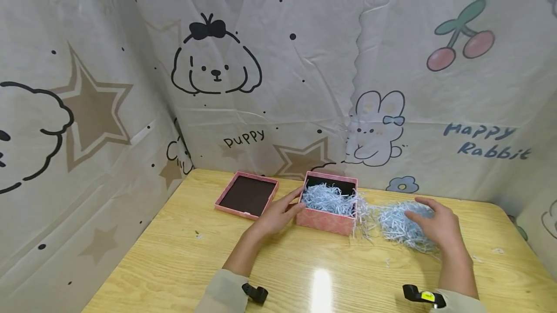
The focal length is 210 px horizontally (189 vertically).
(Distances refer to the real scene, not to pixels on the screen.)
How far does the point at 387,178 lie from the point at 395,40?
42.1cm

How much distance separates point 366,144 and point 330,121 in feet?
0.43

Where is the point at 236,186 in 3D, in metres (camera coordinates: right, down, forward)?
(-0.139, 0.108, 0.701)

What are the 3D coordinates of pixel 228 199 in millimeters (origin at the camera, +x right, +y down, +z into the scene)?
(-159, 148, 674)

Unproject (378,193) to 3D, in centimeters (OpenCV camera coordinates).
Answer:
(31.3, 12.9, 67.4)

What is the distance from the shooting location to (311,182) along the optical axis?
0.64 m

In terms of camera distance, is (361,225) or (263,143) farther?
(263,143)

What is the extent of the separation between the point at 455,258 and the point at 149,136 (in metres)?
0.75

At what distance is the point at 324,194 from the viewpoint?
0.58 meters

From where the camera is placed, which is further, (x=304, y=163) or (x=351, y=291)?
(x=304, y=163)

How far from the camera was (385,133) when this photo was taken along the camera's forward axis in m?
0.58

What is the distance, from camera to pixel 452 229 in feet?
1.46

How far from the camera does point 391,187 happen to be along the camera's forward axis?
682 millimetres

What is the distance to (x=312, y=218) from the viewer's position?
0.56 meters

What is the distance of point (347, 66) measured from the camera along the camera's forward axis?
0.49 m

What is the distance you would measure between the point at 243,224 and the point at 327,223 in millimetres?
232

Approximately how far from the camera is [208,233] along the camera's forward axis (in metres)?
0.59

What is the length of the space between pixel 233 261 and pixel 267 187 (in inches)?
11.47

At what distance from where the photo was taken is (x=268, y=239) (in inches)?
22.26

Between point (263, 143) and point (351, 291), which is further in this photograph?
point (263, 143)

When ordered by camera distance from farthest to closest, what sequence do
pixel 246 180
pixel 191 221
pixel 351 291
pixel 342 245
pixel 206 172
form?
1. pixel 206 172
2. pixel 246 180
3. pixel 191 221
4. pixel 342 245
5. pixel 351 291

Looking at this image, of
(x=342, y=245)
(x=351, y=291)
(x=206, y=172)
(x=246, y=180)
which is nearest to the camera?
(x=351, y=291)

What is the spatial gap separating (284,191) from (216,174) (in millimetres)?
260
